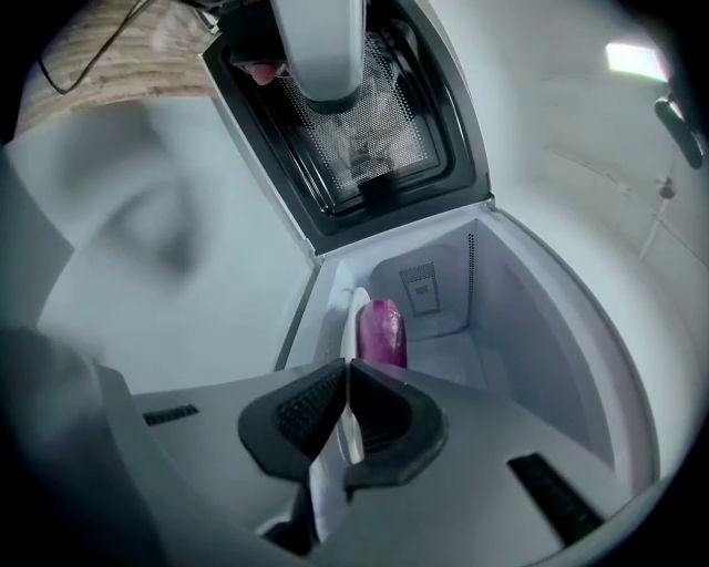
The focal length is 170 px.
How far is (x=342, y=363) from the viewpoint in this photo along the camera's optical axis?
0.345ft

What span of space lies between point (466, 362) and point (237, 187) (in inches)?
18.18

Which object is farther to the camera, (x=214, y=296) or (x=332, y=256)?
(x=332, y=256)

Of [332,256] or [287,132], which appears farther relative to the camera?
[332,256]

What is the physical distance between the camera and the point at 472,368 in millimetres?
262

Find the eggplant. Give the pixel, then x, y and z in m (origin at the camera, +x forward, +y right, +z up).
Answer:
[381,329], at (0.149, 0.028, -0.046)

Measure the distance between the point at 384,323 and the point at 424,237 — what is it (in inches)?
4.50

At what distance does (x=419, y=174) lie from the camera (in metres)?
0.163

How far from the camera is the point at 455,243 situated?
0.185 meters

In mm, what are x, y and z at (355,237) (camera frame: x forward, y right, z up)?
(215, 5, 54)

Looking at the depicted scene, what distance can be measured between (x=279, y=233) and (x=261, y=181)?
0.234 ft

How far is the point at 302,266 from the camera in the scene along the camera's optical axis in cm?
22.9

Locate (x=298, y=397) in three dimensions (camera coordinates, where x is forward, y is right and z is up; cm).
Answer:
(6.3, -2.3, -5.2)

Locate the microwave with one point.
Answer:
[521,331]

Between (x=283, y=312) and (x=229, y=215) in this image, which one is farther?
(x=283, y=312)

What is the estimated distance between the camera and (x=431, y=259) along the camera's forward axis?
0.763 ft

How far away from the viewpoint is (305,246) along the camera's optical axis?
9.20 inches

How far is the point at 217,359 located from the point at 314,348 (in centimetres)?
8.0

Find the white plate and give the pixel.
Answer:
[350, 322]

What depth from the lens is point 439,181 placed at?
0.156 meters
